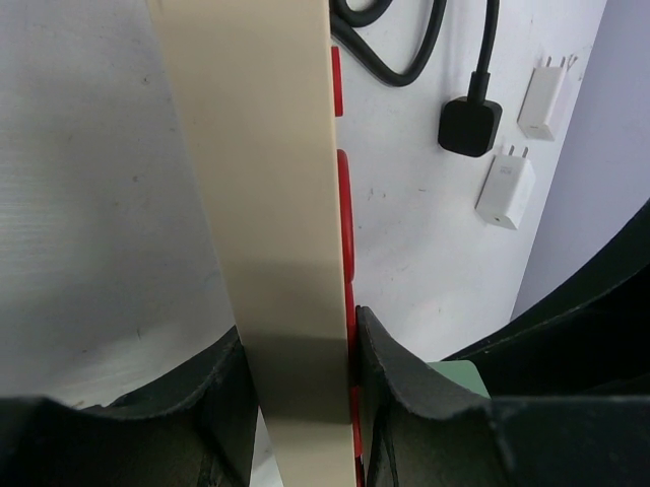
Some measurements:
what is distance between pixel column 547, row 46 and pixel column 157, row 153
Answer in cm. approx 39.7 cm
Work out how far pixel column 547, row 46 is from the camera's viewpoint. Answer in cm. I'd estimate 37.7 cm.
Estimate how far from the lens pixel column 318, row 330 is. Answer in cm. The camera is 10.6 cm from pixel column 318, row 330.
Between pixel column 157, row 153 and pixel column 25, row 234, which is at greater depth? It would be pixel column 157, row 153.
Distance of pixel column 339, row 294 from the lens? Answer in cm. 10.1 cm.
